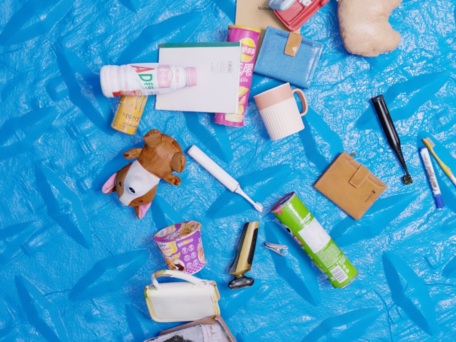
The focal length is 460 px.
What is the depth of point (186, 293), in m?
1.002
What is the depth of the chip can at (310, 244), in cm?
103.7
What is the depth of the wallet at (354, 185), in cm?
103.9
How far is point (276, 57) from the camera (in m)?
0.983
